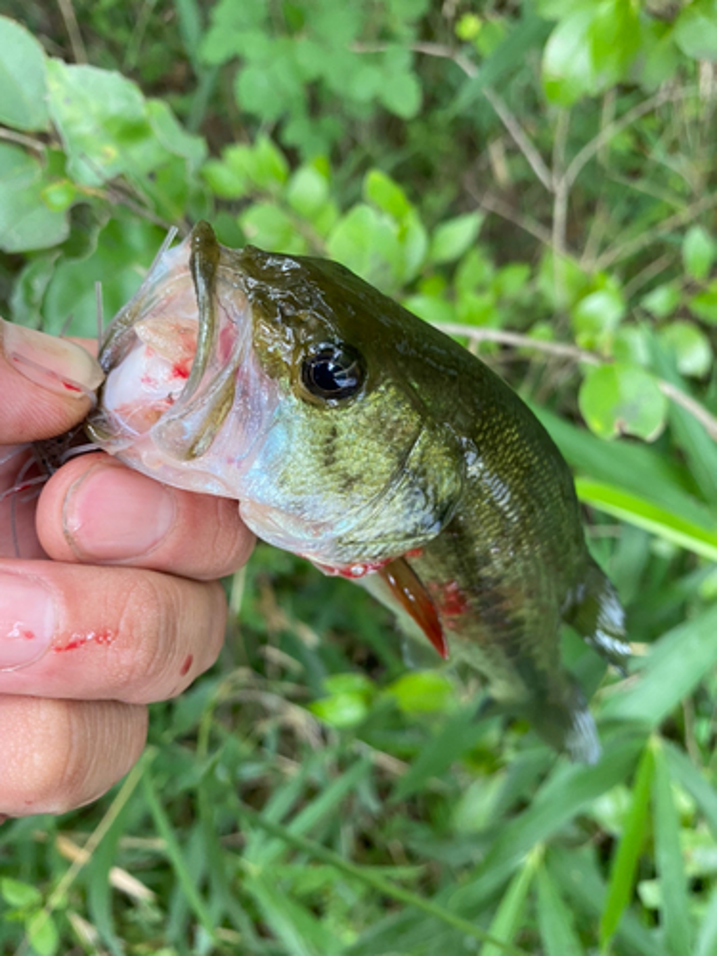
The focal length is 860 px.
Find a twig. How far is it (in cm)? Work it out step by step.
Position in the image: (488, 96)
Opposite edges: (354, 44), (553, 184)
Size in pixels = √((553 - 354)² + (184 - 44)²) = 243 px
Actual size ≈ 11.3 cm
Depth = focal length · actual size / size in pixels = 860 · 11.3 / 243 = 40.0 cm
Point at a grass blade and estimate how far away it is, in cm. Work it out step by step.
Position in the image: (628, 849)
Opposite edges: (605, 947), (651, 748)
Size in pixels = √((651 - 605)² + (947 - 748)²) = 204 px
Actual size ≈ 7.1 cm
Depth = focal length · actual size / size in pixels = 860 · 7.1 / 204 = 29.9 cm
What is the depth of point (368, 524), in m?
0.187
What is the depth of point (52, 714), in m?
0.197
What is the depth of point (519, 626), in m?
0.242
